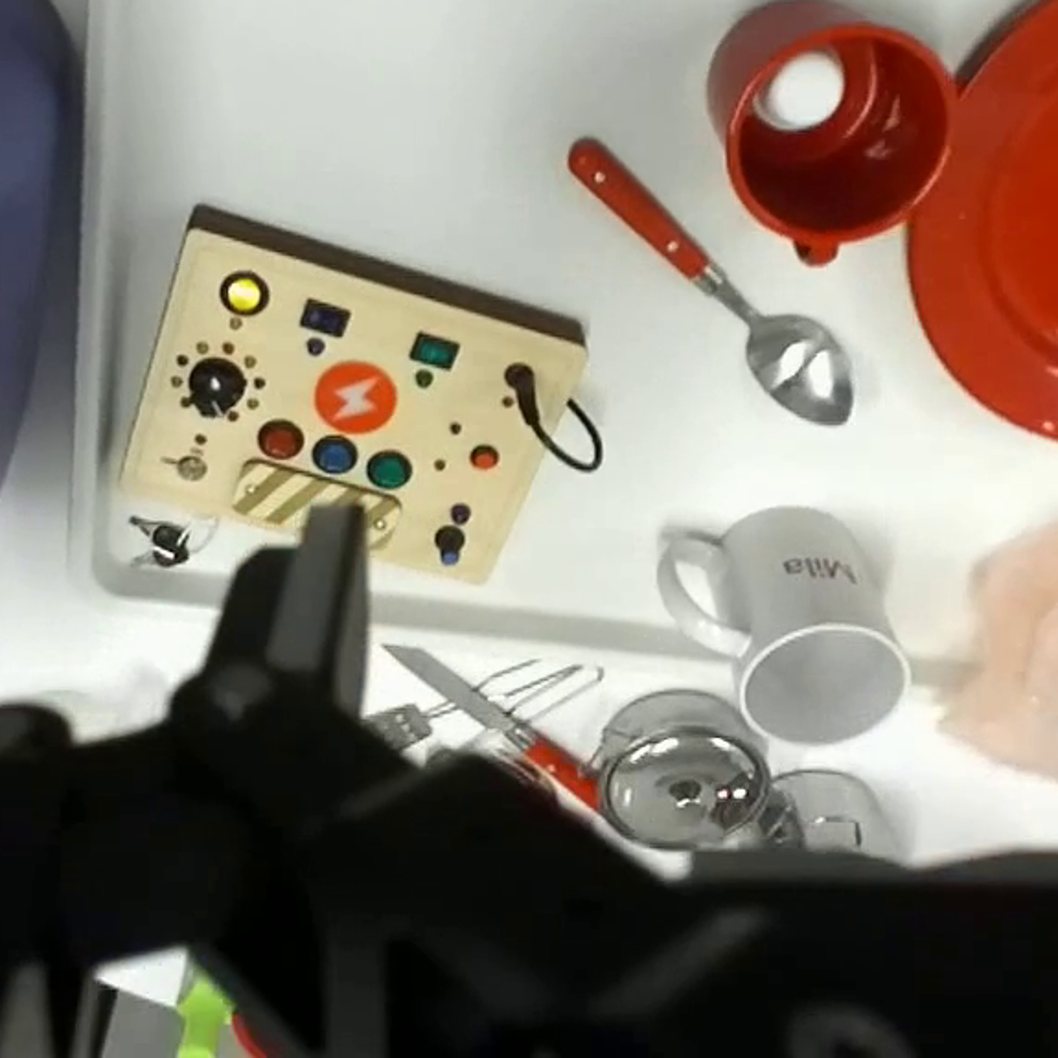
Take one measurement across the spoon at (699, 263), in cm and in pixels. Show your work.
True size ≈ 19.3 cm
Opposite edges: (577, 141), (849, 413)
Size in pixels = √((849 - 577)² + (413 - 141)²) = 385 px
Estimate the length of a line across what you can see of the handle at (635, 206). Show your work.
True size ≈ 8.7 cm
Opposite edges: (573, 144), (701, 273)
Size in pixels = √((701 - 573)² + (273 - 144)²) = 182 px
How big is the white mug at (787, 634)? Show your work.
True size ≈ 12.0 cm
Opposite edges: (740, 522), (832, 742)
Size in pixels = √((832 - 740)² + (742 - 522)²) = 238 px
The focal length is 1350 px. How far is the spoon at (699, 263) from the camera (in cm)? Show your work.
Depth = focal length · true size / size in pixels = 1350 · 19.3 / 385 = 67.7 cm
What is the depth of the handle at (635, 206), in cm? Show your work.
Depth = focal length · true size / size in pixels = 1350 · 8.7 / 182 = 64.5 cm
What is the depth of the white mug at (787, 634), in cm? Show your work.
Depth = focal length · true size / size in pixels = 1350 · 12.0 / 238 = 68.1 cm
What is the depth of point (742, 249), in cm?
64.6
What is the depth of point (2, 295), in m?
0.501
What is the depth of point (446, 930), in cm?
8.7
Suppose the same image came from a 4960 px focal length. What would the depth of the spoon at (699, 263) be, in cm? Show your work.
Depth = focal length · true size / size in pixels = 4960 · 19.3 / 385 = 248.6 cm
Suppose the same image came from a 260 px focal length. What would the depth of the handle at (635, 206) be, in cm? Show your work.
Depth = focal length · true size / size in pixels = 260 · 8.7 / 182 = 12.4 cm
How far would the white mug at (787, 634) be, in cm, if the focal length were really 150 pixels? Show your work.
Depth = focal length · true size / size in pixels = 150 · 12.0 / 238 = 7.6 cm
